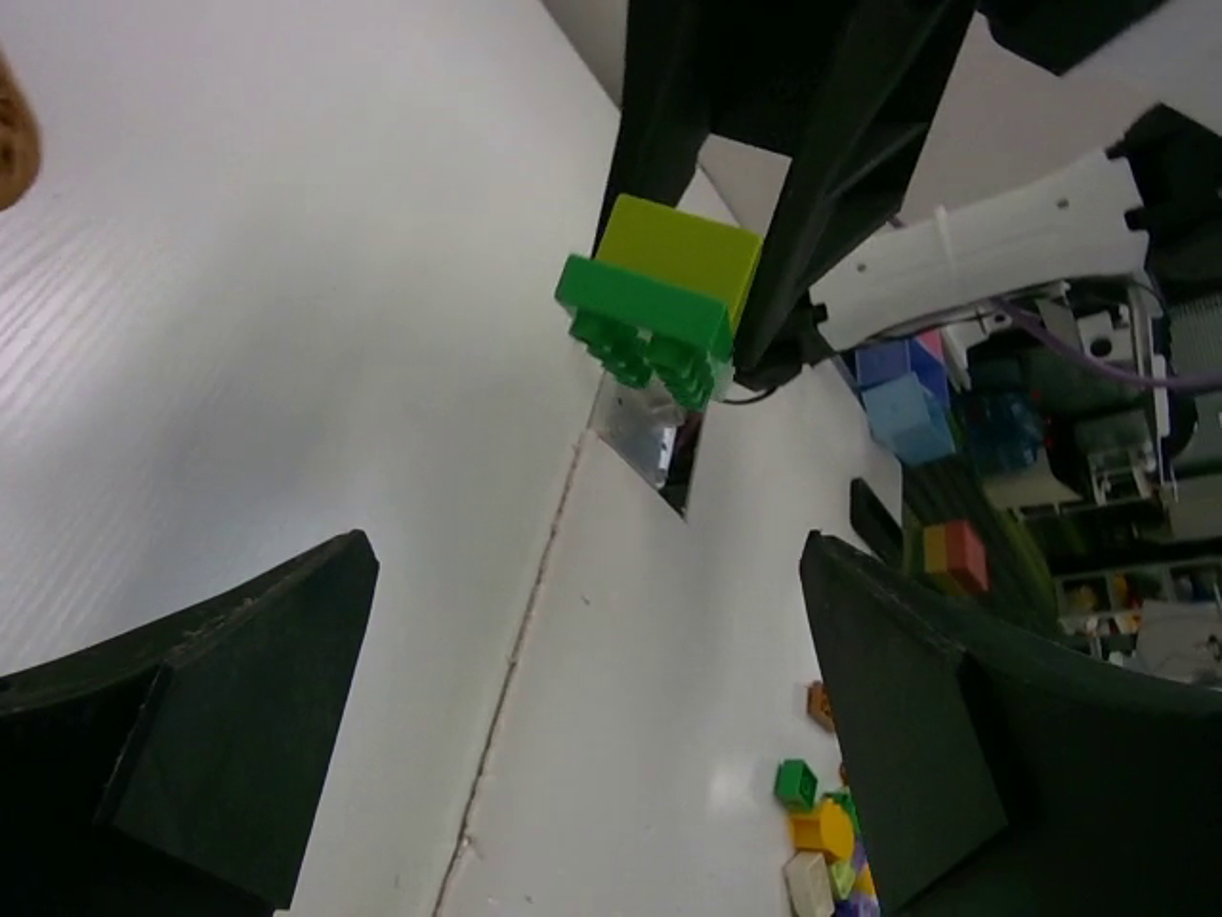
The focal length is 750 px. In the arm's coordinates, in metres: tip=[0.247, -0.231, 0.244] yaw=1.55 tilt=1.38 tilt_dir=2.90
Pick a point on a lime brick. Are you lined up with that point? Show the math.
Lime brick: pixel (663, 243)
Where the gripper would land, going straight down: (148, 669)
Offset right in the picture ~ -0.006 m (as if seen from straight overhead; perspective puts the point's pixel right of the landing spot)
Offset up in the picture ~ 0.058 m
Picture right, in the arm's axes = (cos(yaw), sin(yaw)) = (cos(1.55), sin(1.55)) = (0.021, 1.000)
Picture up, in the arm's axes = (-sin(yaw), cos(yaw)) = (-1.000, 0.021)
Move = offset right * picture right + offset up * picture up = -0.006 * (0.021, 1.000) + 0.058 * (-1.000, 0.021) = (-0.058, -0.005) m
Goal = tip + move = (0.247, -0.231) + (-0.058, -0.005) = (0.189, -0.236) m
Length of the move = sqrt((-0.058)**2 + (-0.005)**2) = 0.058 m
Lined up (within 0.02 m)? 0.058 >= 0.02, so no
